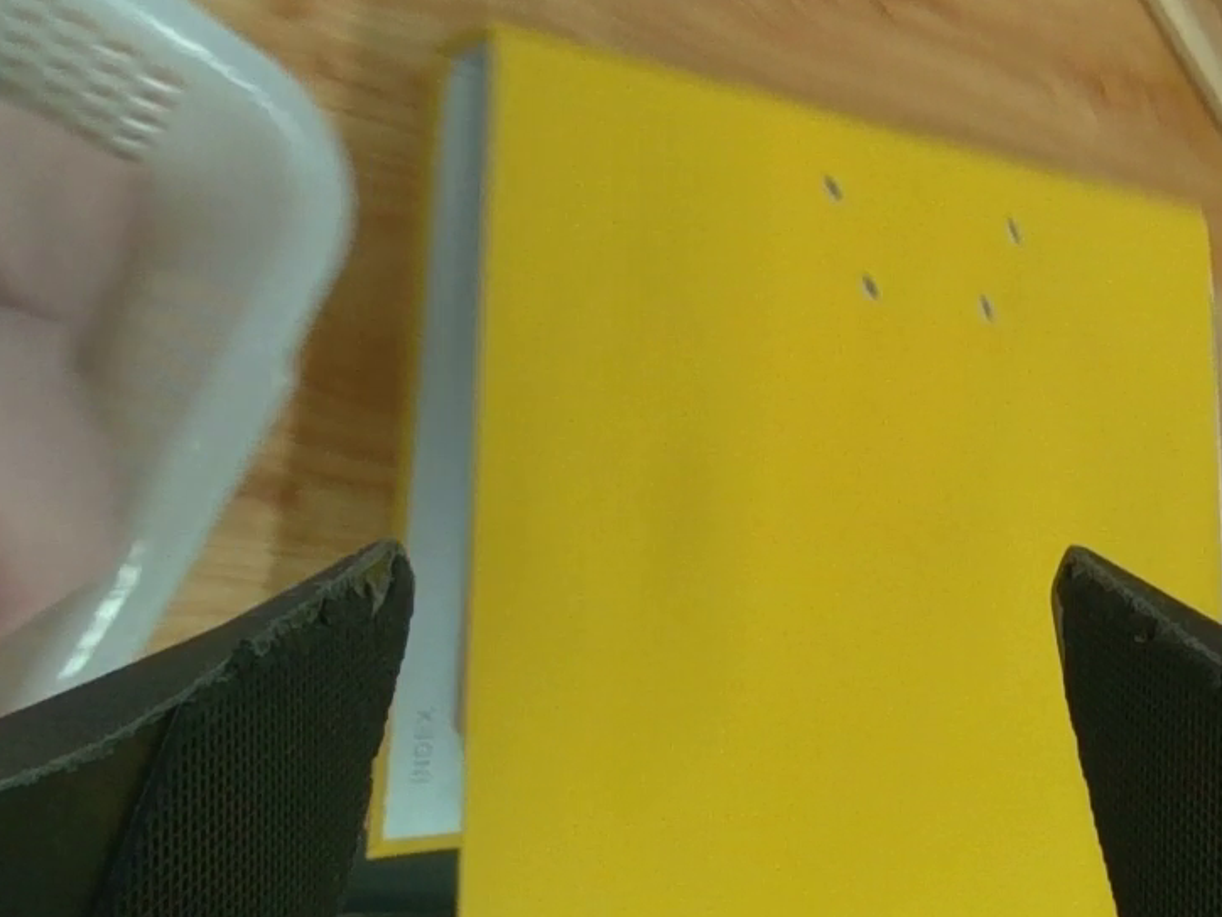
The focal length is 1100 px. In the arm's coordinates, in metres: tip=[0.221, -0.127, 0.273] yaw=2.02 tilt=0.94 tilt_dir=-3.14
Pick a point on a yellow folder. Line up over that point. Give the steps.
Yellow folder: pixel (844, 368)
Where the gripper would land: (345, 447)
Error right in the image ≈ 0.145 m
Error up in the image ≈ 0.028 m
Image right, in the arm's axes = (cos(yaw), sin(yaw)) = (cos(2.02), sin(2.02)) = (-0.434, 0.901)
Image up, in the arm's axes = (-sin(yaw), cos(yaw)) = (-0.901, -0.434)
Move = error right × image right + error up × image up = 0.145 × (-0.434, 0.901) + 0.028 × (-0.901, -0.434) = (-0.088, 0.118) m
Goal = tip + move = (0.221, -0.127) + (-0.088, 0.118) = (0.133, -0.009) m
Distance to move = √((-0.088)² + 0.118²) = 0.147 m
Lined up before moving (within 0.02 m)? 0.147 ≥ 0.02, so no
